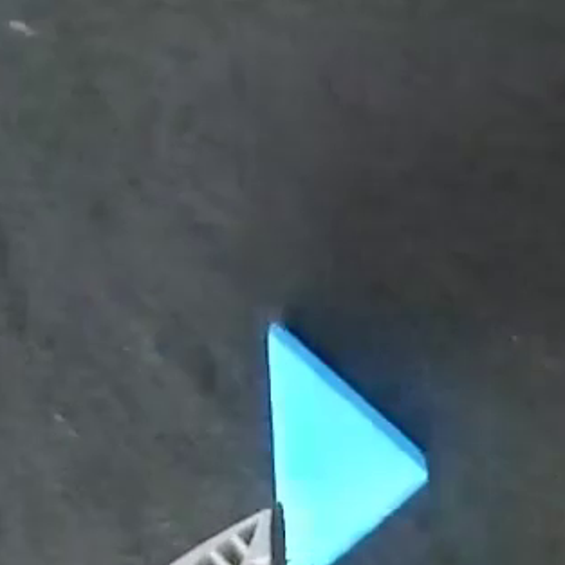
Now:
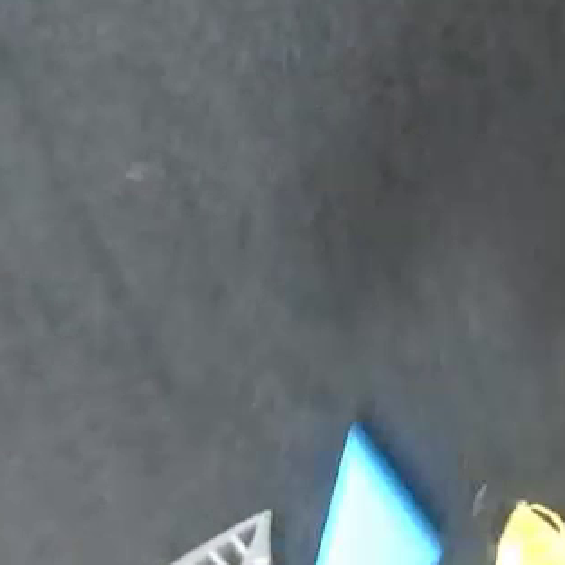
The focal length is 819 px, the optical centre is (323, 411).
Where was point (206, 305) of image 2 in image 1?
[89, 221]
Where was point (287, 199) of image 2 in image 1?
[214, 109]
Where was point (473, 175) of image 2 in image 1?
[445, 133]
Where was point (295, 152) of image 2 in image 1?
[233, 50]
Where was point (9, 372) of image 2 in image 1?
out of view
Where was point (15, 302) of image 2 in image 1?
out of view
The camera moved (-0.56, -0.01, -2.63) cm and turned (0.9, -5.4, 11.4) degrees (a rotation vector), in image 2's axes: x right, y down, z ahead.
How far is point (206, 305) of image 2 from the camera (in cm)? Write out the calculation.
Match in image 1: (89, 221)
Lens distortion: small
With the camera's turn undone = (89, 221) rotated by (-0.9, 5.4, -11.4) degrees = (140, 280)
Parallax in x = 140 - 206 = -66 px
Pixels from centre = 140 - 323 = -183 px
Depth = (focal length × move right - pixels from centre × move ahead) / parallax = (819 × (-0.56) - (-183) × (-2.63)) / (-66) = (-458.64 - 481.29) / (-66) = -939.93 / (-66) = 14.2 cm
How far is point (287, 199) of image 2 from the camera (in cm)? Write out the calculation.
Match in image 1: (214, 109)
Lens distortion: small
With the camera's turn undone = (214, 109) rotated by (-0.9, 5.4, -11.4) degrees = (237, 146)
Parallax in y = 146 - 199 = -53 px
Pixels from centre = 146 - 411 = -265 px
Depth = (focal length × move down - pixels from centre × move ahead) / parallax = (819 × (-0.01) - (-265) × (-2.63)) / (-53) = (-8.19 - 696.95) / (-53) = -705.14 / (-53) = 13.3 cm
